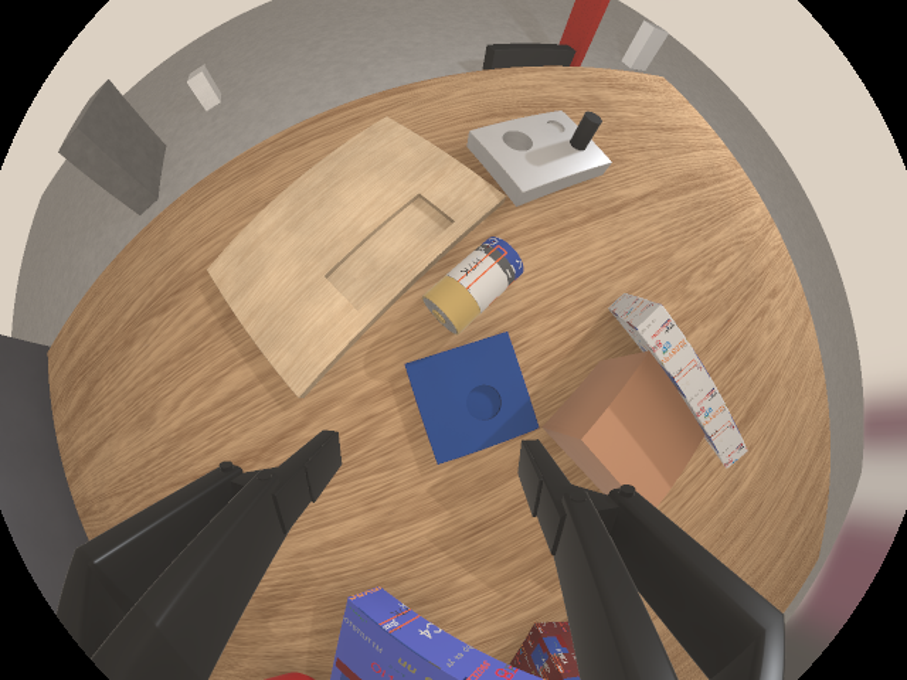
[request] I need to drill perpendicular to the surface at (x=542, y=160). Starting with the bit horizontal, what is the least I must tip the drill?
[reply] about 90 degrees
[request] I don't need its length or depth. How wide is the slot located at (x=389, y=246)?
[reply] about 3.7 centimeters
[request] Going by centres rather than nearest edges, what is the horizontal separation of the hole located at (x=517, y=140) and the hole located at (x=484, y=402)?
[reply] about 21.2 centimeters
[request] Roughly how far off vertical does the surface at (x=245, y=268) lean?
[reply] about 90 degrees
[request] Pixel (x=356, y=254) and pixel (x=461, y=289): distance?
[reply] about 8.5 centimeters
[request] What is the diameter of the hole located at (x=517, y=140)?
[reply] about 2.7 centimeters
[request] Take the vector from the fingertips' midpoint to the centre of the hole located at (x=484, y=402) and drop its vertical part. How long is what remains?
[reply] about 3.8 centimeters
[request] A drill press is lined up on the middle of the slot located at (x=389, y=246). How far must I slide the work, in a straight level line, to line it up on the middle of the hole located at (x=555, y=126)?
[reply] about 19.4 centimeters
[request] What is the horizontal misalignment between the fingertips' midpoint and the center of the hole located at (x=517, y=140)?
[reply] about 23.7 centimeters
